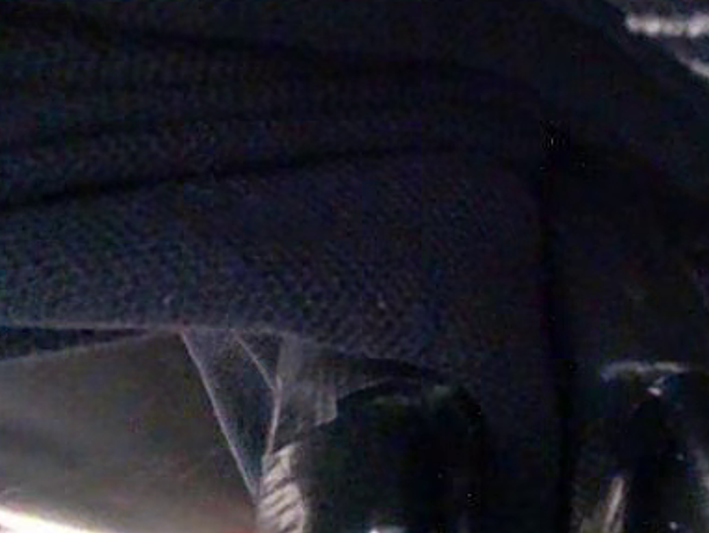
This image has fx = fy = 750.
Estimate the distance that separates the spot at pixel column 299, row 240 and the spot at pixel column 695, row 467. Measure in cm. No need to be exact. I get 3 cm.
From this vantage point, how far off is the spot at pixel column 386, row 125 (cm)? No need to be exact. The camera is 6 cm from the spot at pixel column 386, row 125.
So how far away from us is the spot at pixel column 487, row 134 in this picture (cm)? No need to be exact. Roughly 6 cm from the viewpoint.
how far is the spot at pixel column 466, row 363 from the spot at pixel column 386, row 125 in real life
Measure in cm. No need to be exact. About 2 cm, straight-line.
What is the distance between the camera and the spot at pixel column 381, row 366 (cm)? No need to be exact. I'd say 6 cm.
